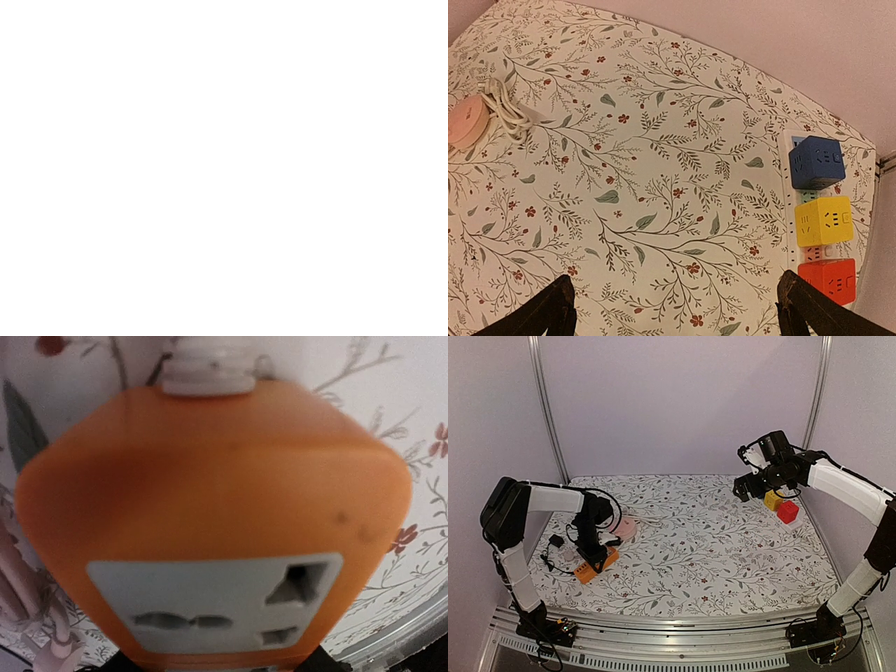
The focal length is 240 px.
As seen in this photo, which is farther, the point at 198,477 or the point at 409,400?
the point at 409,400

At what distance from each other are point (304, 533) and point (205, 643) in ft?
0.114

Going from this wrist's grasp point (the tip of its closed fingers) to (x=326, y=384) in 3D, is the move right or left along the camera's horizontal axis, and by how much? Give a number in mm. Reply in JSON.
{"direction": "right", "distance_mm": 22}

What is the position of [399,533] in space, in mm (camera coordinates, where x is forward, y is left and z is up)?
(78, -72, -13)

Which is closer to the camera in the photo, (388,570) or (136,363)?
(136,363)

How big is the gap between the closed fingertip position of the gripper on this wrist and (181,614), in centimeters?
6.4

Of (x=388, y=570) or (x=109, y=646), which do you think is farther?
(x=109, y=646)

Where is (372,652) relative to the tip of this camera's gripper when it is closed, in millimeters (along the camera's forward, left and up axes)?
(122, -187, -137)

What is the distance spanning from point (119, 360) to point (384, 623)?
0.227 metres

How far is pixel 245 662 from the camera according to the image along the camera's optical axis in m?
0.053

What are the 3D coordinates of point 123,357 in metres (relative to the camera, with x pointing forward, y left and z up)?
(0.038, 0.019, 0.028)

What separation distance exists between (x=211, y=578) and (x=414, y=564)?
12.5cm

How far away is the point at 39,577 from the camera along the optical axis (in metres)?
0.073

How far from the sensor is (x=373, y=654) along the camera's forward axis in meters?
0.224

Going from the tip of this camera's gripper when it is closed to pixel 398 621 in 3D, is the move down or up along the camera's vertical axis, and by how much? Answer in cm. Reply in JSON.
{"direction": "down", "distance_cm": 5.6}

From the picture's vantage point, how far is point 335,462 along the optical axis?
23mm

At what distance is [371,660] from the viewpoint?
0.799 ft

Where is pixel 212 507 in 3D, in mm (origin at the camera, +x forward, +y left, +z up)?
(26, 1, -1)

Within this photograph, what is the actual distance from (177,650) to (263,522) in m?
0.041

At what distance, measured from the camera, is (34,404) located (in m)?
0.040

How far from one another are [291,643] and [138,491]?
0.051 meters

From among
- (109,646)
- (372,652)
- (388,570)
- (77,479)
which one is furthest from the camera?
(372,652)

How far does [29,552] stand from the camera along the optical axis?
0.216ft

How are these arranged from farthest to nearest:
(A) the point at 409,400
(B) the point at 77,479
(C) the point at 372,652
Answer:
(C) the point at 372,652
(A) the point at 409,400
(B) the point at 77,479

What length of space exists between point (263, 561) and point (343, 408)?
41mm

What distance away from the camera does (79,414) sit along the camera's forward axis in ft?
0.143

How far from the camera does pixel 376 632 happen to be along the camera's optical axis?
0.525ft
